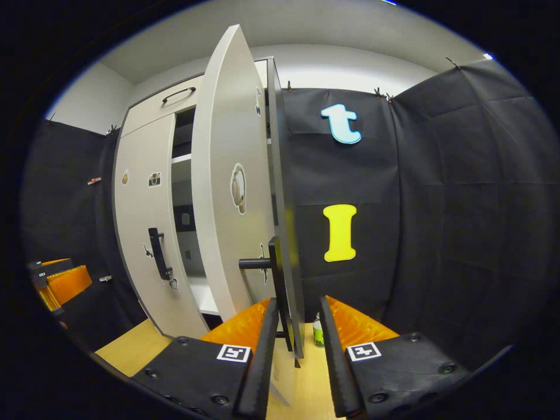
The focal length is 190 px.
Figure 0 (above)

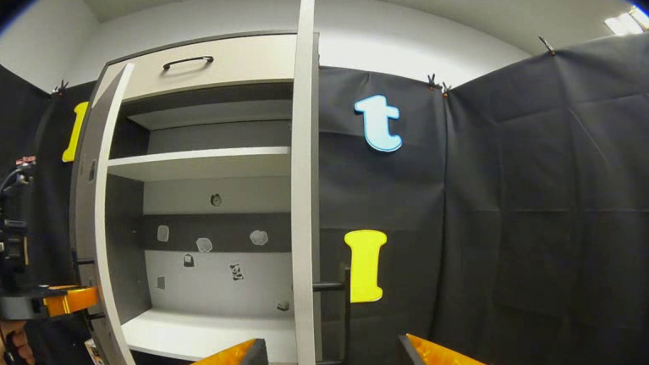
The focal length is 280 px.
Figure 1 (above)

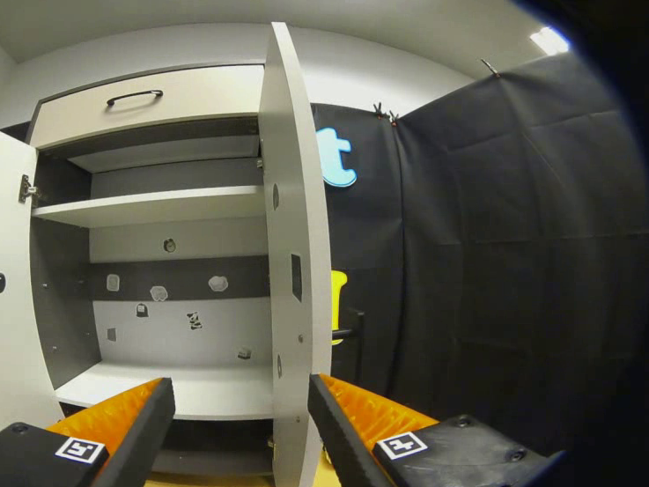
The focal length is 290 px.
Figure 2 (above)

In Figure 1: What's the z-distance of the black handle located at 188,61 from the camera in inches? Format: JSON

{"value_in": 17.8}

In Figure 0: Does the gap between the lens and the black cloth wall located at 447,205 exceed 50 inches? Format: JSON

{"value": false}

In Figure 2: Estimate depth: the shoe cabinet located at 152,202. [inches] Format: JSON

{"value_in": 15.1}

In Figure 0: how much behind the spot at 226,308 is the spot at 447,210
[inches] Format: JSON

{"value_in": 18.3}

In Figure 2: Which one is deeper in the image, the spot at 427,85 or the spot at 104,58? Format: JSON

{"value": "spot at 427,85"}

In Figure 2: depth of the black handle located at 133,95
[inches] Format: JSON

{"value_in": 13.7}

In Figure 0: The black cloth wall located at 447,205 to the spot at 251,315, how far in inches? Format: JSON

{"value_in": 35.2}

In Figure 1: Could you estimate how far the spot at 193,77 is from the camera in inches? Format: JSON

{"value_in": 17.5}

